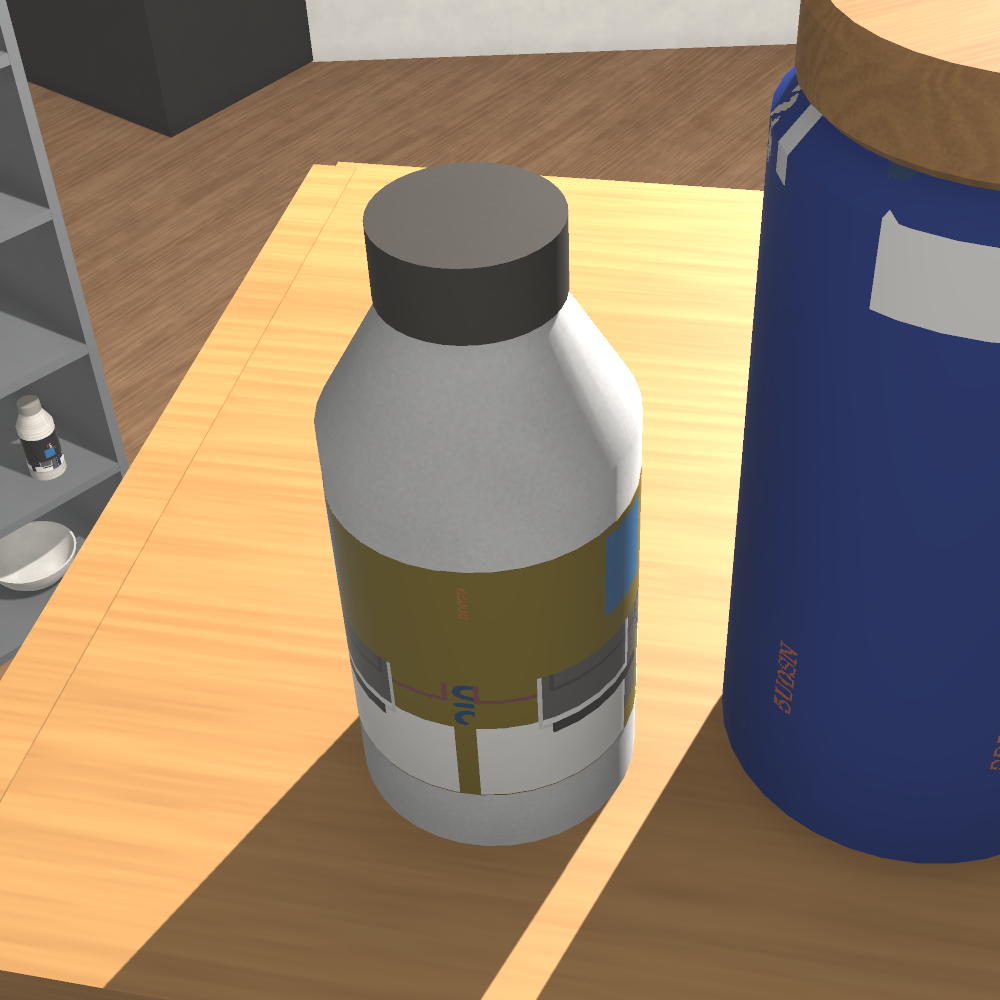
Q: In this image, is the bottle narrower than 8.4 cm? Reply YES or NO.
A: YES
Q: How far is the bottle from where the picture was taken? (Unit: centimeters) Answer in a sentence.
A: Relative to the camera, the bottle sits at a depth of 22 cm.
